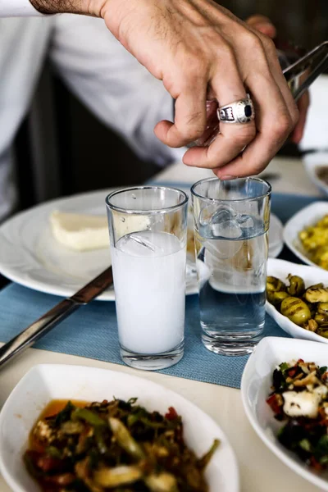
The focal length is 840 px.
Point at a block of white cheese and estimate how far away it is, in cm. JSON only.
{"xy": [92, 229], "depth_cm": 85.0}
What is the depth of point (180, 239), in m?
0.62
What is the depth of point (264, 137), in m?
0.61
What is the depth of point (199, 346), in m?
0.67
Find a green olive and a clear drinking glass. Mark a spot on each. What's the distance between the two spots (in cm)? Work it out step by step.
Green olive: pixel (295, 310), depth ≈ 65.1 cm
Clear drinking glass: pixel (148, 273), depth ≈ 60.3 cm
Offset in the image plane ≈ 11.7 cm
Depth offset = 65.1 − 60.3 = 4.8 cm
Straight-line distance = √(offset in the image plane² + depth offset²) = √(11.7² + 4.8²) = 12.6 cm
